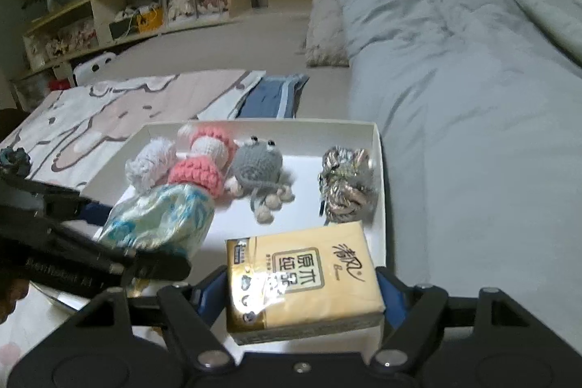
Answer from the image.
The physical width of the yellow tissue pack comes out to 0.059 m.
distance from the yellow tissue pack near [310, 282] to the white shallow box near [304, 141] is roughly 0.260 m
Of the yellow tissue pack and the white shallow box, the one sitting further away is the white shallow box.
